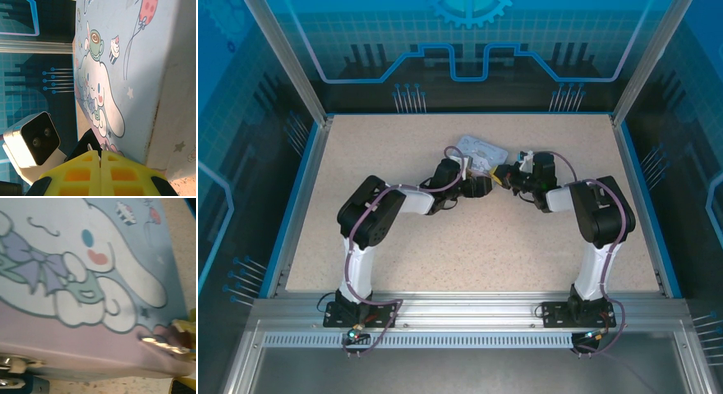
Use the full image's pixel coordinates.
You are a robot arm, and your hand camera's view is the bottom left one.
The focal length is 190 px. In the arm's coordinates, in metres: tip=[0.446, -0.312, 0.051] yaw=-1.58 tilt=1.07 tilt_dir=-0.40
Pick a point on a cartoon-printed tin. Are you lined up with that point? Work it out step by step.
Cartoon-printed tin: pixel (67, 272)
Where the gripper would land, going straight down: (79, 386)
Error right in the picture ≈ -0.032 m
Error up in the picture ≈ 0.027 m
Picture right, in the arm's axes = (cos(yaw), sin(yaw)) = (cos(-1.58), sin(-1.58)) = (-0.009, -1.000)
Picture up, in the arm's axes = (-sin(yaw), cos(yaw)) = (1.000, -0.009)
Move = error right × picture right + error up × picture up = -0.032 × (-0.009, -1.000) + 0.027 × (1.000, -0.009) = (0.027, 0.032) m
Target = tip + move = (0.446, -0.312) + (0.027, 0.032) = (0.473, -0.280) m
Length of the move = √(0.027² + 0.032²) = 0.042 m
Lined up (within 0.02 m)? 0.042 ≥ 0.02, so no
